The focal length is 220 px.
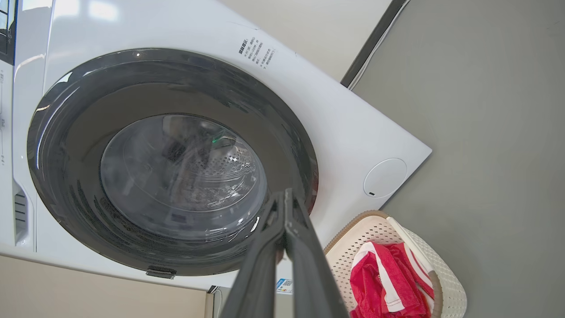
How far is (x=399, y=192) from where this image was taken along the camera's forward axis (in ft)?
1.784

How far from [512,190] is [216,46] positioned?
53.1 centimetres

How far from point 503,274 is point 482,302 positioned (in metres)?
0.058

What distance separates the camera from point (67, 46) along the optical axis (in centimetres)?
27.9

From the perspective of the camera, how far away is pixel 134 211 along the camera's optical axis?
1.531ft

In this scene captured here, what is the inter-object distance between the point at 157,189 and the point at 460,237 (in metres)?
0.610

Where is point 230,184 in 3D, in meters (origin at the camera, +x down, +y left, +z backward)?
(0.057, 0.113, -0.480)

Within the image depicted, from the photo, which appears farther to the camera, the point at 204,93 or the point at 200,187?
the point at 200,187

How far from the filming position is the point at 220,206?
50.3 centimetres

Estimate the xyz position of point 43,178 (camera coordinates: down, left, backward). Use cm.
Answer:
(3.2, 39.2, -33.7)

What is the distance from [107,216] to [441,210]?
0.685 meters

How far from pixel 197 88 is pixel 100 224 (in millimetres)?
357

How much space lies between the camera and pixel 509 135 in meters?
0.378

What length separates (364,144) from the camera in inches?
17.60

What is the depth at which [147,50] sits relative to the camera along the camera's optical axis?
0.917 ft

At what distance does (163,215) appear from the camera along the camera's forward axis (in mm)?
489

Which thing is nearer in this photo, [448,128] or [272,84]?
[272,84]

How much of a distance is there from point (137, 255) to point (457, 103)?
31.10 inches

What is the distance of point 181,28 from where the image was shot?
290 millimetres

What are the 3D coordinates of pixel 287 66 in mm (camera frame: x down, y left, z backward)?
(-144, -8, -339)
